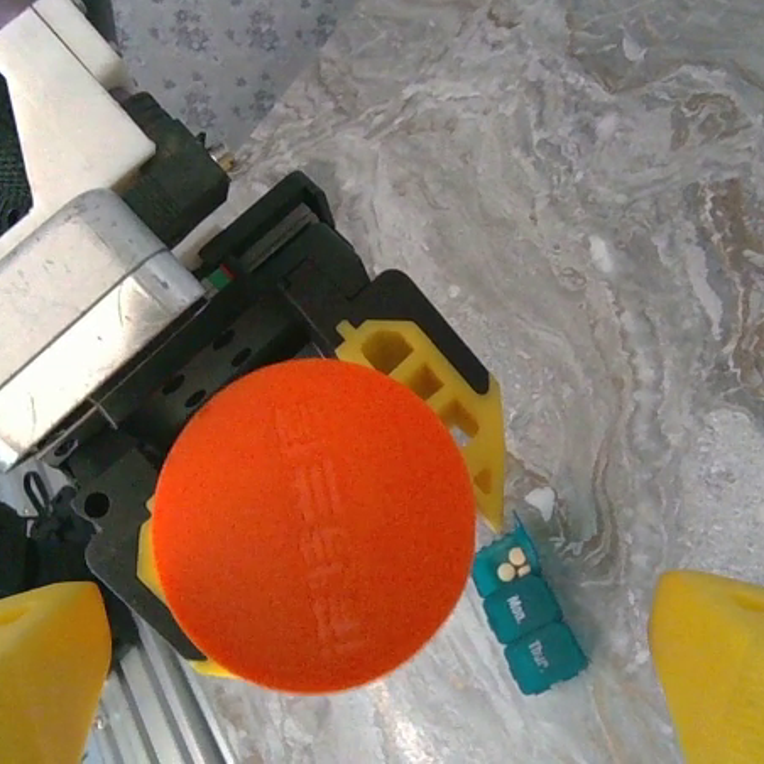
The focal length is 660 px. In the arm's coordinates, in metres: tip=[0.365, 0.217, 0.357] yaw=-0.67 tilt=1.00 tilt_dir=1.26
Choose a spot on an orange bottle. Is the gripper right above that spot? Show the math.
Orange bottle: at (315, 526)
Where the gripper would land: (381, 609)
Error right in the image ~ -0.007 m
Error up in the image ~ 0.012 m
Image right, in the arm's axes = (cos(yaw), sin(yaw)) = (cos(-0.67), sin(-0.67)) = (0.784, -0.621)
Image up, in the arm's axes = (-sin(yaw), cos(yaw)) = (0.621, 0.784)
Move = error right * image right + error up * image up = -0.007 * (0.784, -0.621) + 0.012 * (0.621, 0.784) = (0.002, 0.014) m
New position = tip + move = (0.365, 0.217) + (0.002, 0.014) = (0.367, 0.231) m
Length of the move = sqrt(0.002**2 + 0.014**2) = 0.014 m
Lined up (within 0.02 m)? 0.014 < 0.02, so yes
